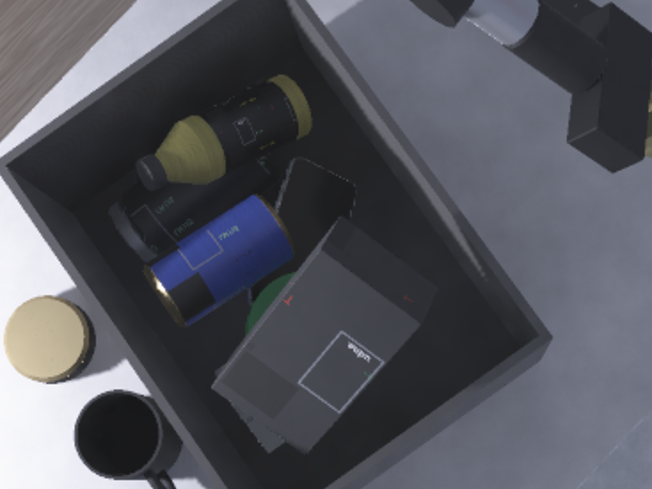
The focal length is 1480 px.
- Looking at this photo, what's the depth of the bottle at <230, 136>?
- 1.31 metres
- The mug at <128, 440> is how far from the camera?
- 1.45 metres
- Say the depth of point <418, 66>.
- 1.49 metres
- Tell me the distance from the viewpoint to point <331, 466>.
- 1.43 metres
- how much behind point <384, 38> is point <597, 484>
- 0.72 metres
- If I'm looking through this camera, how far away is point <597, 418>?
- 1.41 metres
